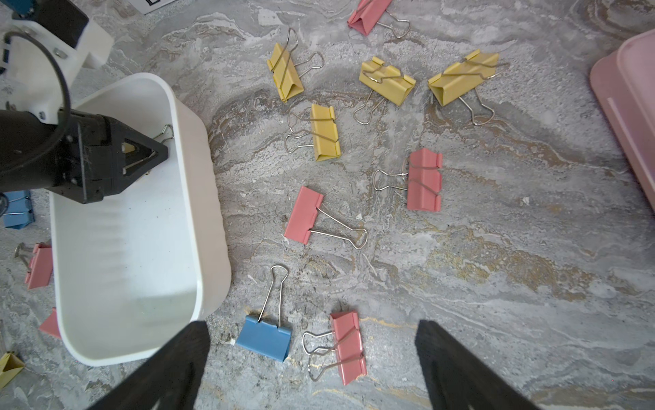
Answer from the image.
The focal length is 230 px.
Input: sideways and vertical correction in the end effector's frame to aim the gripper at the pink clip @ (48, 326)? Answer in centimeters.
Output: 33.1 cm left, then 16.9 cm down
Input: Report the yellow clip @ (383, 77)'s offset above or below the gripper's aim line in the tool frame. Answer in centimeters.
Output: 8.9 cm up
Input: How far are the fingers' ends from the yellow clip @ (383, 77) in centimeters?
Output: 20.1 cm
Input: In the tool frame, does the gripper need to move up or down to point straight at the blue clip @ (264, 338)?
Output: down
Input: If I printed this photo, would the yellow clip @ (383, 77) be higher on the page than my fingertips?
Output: yes
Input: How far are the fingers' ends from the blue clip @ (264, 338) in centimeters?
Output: 16.0 cm
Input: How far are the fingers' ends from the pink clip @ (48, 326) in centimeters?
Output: 39.2 cm
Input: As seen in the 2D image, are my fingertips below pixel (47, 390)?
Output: no
